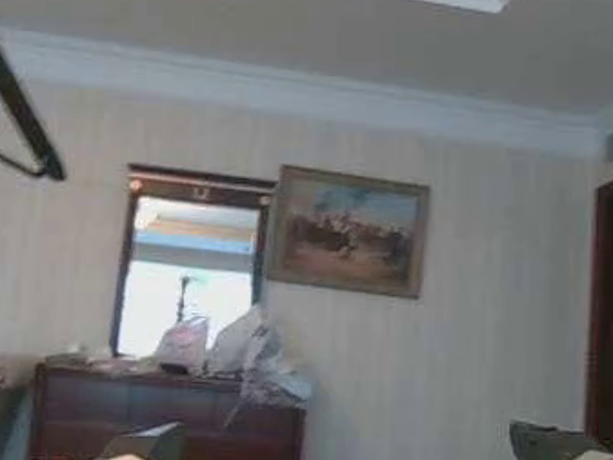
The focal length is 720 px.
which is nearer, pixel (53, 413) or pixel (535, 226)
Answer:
Pixel (53, 413)
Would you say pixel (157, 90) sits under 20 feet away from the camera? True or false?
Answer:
True
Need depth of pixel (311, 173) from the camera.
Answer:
12.4 feet
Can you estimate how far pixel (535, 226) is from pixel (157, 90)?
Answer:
7.0 feet
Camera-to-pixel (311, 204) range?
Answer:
12.3 feet
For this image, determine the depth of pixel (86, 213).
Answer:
11.8 feet
